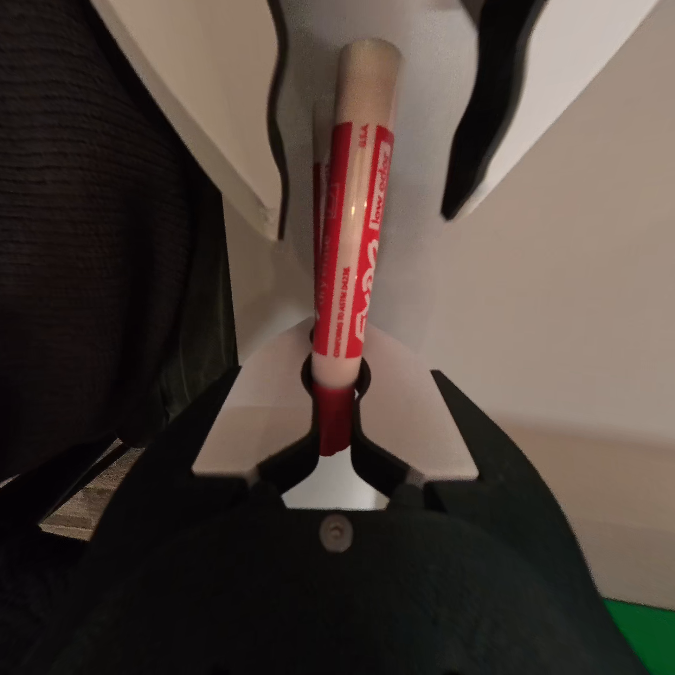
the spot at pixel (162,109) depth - 1.9 inches.
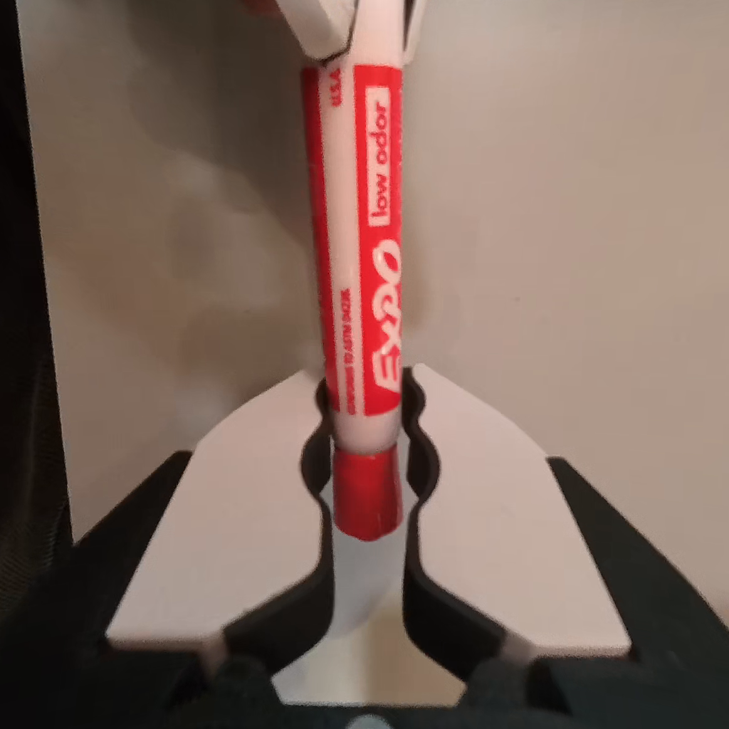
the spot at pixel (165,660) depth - 2.4 inches.
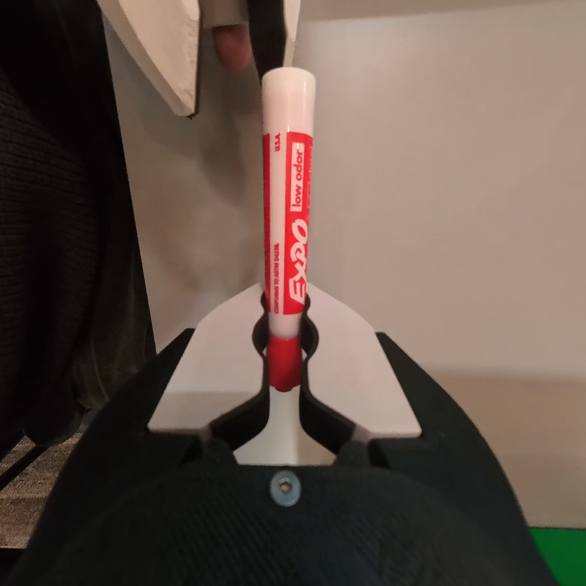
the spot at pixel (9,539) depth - 42.4 inches.
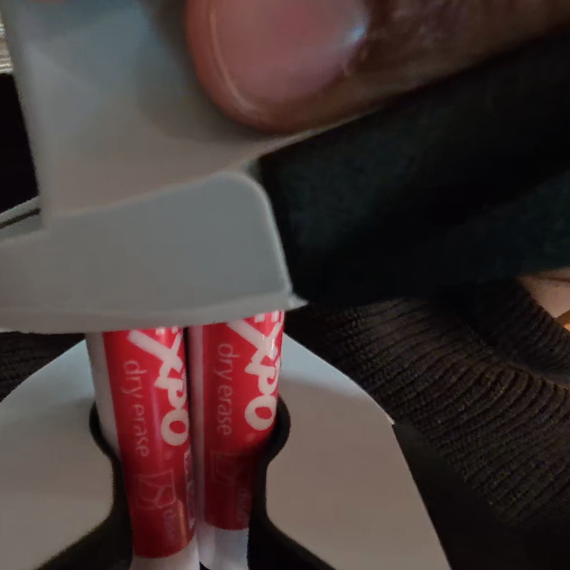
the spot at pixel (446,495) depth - 3.1 inches.
